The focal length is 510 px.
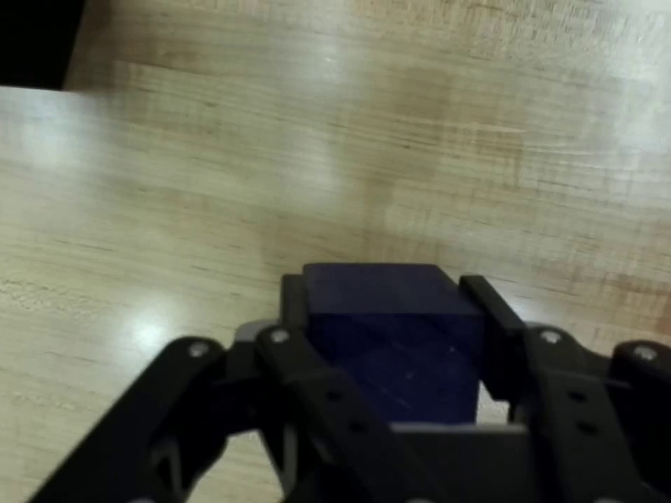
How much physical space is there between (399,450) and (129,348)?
0.21 metres

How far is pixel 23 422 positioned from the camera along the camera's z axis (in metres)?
0.27

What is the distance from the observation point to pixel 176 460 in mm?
93

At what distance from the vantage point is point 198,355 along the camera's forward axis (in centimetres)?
11.0

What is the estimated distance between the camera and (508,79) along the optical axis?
219 mm

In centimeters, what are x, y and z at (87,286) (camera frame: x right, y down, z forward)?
(-12.6, 1.8, 25.1)

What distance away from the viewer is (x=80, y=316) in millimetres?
256

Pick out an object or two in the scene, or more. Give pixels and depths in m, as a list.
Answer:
- blue block [396,356]: 0.141 m

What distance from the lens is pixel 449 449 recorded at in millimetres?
92

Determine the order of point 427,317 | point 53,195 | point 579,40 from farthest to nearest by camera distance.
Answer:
point 53,195 > point 579,40 > point 427,317

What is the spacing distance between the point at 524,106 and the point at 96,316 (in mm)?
225

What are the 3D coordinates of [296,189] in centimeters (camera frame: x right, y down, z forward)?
(-1.8, -2.8, 23.4)

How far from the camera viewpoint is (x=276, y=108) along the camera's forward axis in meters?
0.23

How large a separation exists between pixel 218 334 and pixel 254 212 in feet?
0.22

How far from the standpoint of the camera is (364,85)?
0.22m

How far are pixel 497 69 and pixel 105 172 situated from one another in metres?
0.18

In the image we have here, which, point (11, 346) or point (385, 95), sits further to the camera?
point (11, 346)

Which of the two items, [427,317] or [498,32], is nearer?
[427,317]
